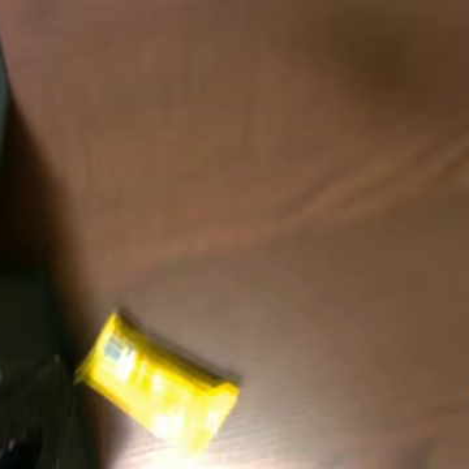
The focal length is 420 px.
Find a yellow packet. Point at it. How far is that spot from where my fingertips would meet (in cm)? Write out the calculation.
Where the fingertips would meet: pixel (266, 388), depth ≈ 9.5 cm
Yellow packet: pixel (180, 401), depth ≈ 32.1 cm
Ahead = object depth - fingertip depth = 32.1 - 9.5 = 22.6 cm
Right of the fingertips ≈ -6.6 cm
Down from the fingertips ≈ 9.4 cm
Total distance = √(ahead² + right² + down²) = √(22.6² + (-6.6)² + 9.4²) = 25.4 cm
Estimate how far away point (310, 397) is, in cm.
33.2
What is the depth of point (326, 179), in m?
0.34
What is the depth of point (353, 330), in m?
0.33
